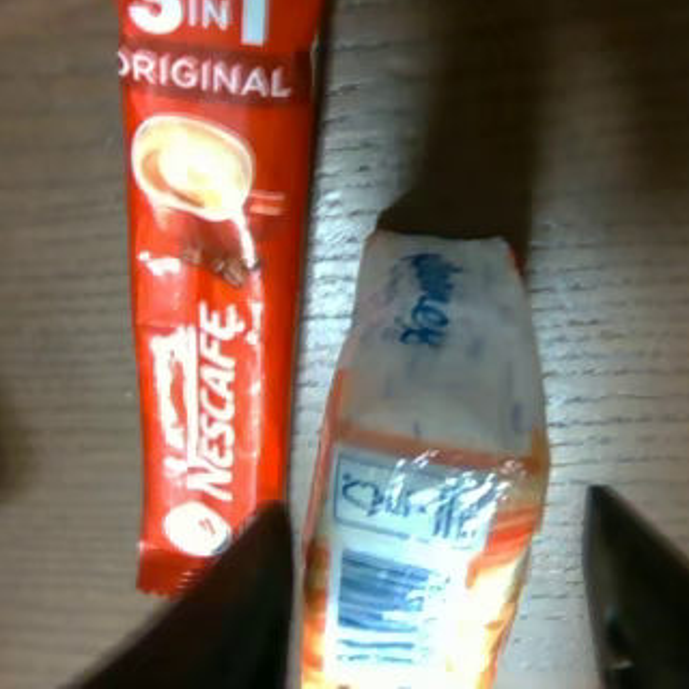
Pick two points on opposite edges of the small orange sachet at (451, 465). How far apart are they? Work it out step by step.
True size: about 2.7 cm
Opposite edges: (317, 457), (547, 472)
Apparent size = sqrt((547 - 317)^2 + (472 - 457)^2) = 230 px
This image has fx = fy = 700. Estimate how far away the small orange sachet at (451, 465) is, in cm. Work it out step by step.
Depth = focal length * true size / apparent size = 700 * 2.7 / 230 = 8.2 cm
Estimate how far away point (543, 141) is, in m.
0.108
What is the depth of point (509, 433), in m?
0.082
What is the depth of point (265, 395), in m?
0.125
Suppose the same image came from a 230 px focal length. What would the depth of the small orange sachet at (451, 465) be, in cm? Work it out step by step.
Depth = focal length * true size / apparent size = 230 * 2.7 / 230 = 2.7 cm
